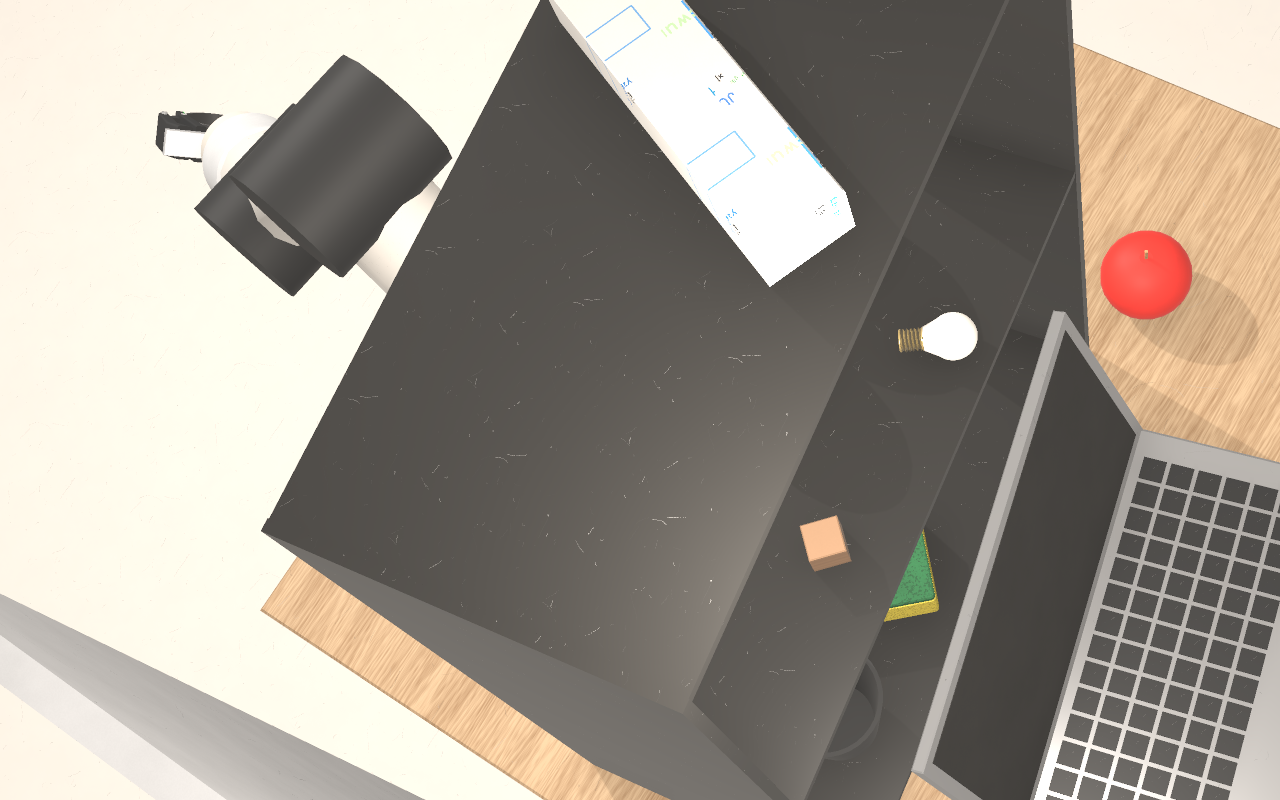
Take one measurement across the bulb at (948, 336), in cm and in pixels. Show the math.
Actual size ≈ 4.5 cm
Edge pixels: (898, 336), (977, 336)
Apparent size = 977 - 898 = 79 px
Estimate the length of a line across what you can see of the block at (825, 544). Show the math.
Actual size ≈ 2.7 cm
Edge pixels: (818, 520), (831, 566)
Apparent size = √((831 - 818)² + (566 - 520)²) = 48 px
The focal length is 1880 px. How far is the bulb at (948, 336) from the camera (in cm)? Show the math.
Depth = focal length × actual size / apparent size = 1880 × 4.5 / 79 = 107.1 cm
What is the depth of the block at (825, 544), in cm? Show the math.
Depth = focal length × actual size / apparent size = 1880 × 2.7 / 48 = 105.8 cm
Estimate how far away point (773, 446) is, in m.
0.79
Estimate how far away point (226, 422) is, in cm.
256.8
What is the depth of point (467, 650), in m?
0.93
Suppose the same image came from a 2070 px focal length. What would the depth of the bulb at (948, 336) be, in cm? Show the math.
Depth = focal length × actual size / apparent size = 2070 × 4.5 / 79 = 117.9 cm
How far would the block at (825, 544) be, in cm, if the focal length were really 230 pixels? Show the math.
Depth = focal length × actual size / apparent size = 230 × 2.7 / 48 = 12.9 cm
